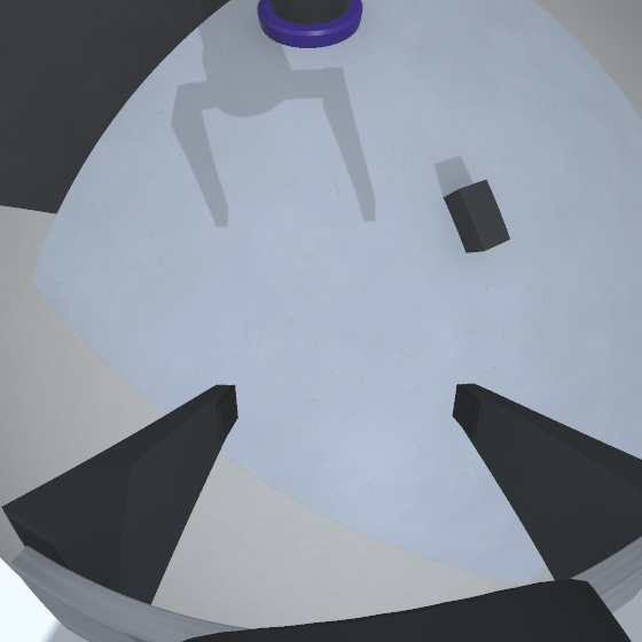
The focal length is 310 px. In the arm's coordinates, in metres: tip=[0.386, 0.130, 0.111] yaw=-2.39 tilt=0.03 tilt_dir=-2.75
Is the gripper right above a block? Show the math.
Block: at (477, 217)
Going straight down, the gripper lands at: (334, 345)
Gap right in the picture ≈ 0.095 m
Gap up in the picture ≈ 0.094 m
Picture right, in the arm's axes = (cos(yaw), sin(yaw)) = (cos(-2.39), sin(-2.39)) = (-0.731, -0.683)
Picture up, in the arm's axes = (-sin(yaw), cos(yaw)) = (0.683, -0.731)
Move = gap right × picture right + gap up × picture up = 0.095 × (-0.731, -0.683) + 0.094 × (0.683, -0.731) = (-0.005, -0.134) m
New position = tip + move = (0.386, 0.130) + (-0.005, -0.134) = (0.381, -0.004) m
Length of the move = √((-0.005)² + (-0.134)²) = 0.134 m
Lined up (within 0.02 m)? 0.134 ≥ 0.02, so no
